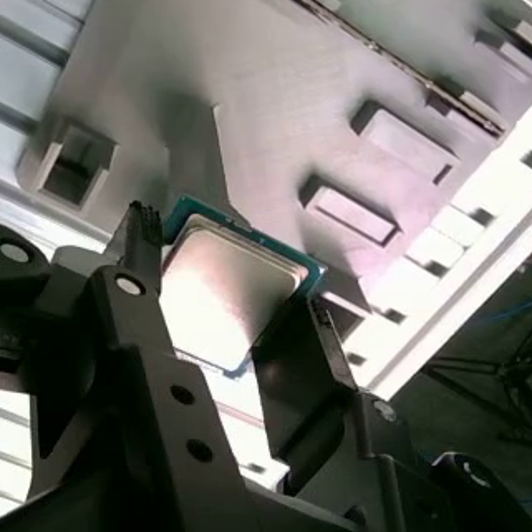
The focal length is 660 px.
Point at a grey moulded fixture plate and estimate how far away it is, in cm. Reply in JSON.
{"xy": [289, 33], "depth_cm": 31.8}
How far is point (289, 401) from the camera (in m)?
0.143
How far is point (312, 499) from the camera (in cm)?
11.7
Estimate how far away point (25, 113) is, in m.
0.346
